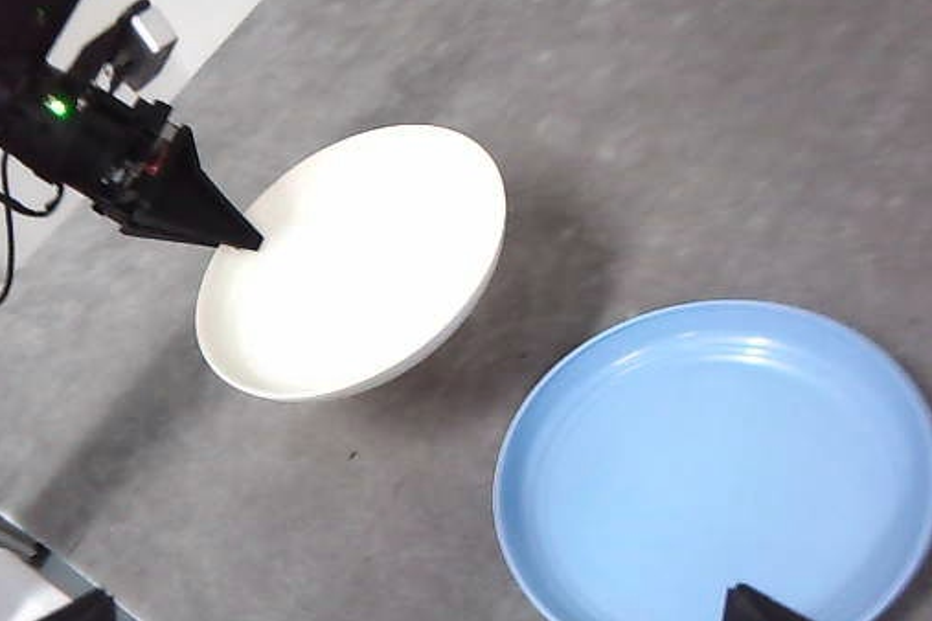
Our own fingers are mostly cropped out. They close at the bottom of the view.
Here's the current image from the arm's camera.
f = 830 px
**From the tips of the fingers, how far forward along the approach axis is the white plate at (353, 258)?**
About 0.398 meters along the axis.

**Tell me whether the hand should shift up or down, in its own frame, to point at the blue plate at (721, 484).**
Go down.

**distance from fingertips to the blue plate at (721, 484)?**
0.315 meters in a straight line.

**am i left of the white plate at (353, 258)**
No.

